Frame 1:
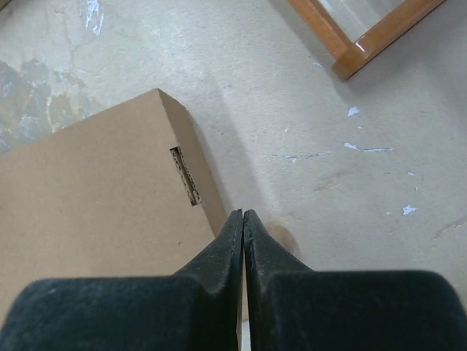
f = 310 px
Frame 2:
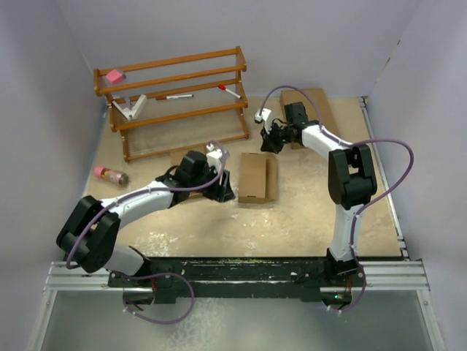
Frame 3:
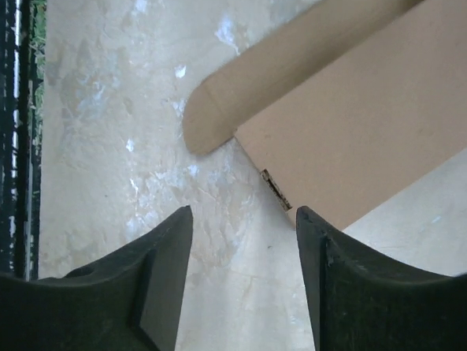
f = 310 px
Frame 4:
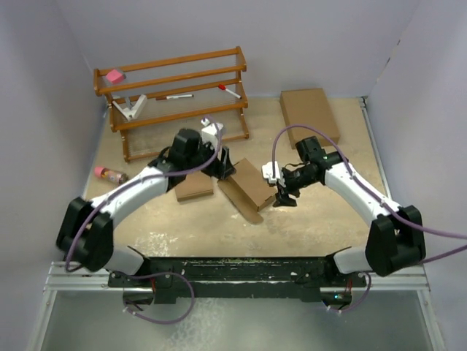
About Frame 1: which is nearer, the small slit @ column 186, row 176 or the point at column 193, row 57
The small slit @ column 186, row 176.
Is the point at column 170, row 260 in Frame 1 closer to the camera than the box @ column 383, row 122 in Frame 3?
Yep.
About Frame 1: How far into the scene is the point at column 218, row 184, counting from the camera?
20.2 cm.
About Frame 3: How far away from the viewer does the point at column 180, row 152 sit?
25.0 cm.
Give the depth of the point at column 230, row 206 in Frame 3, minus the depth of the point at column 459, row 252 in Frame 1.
6.4 cm.
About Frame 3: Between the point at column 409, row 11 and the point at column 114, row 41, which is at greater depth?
The point at column 114, row 41.
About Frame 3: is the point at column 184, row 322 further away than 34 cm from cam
Nope.
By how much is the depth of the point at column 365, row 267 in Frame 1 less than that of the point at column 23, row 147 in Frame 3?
6.2 cm.
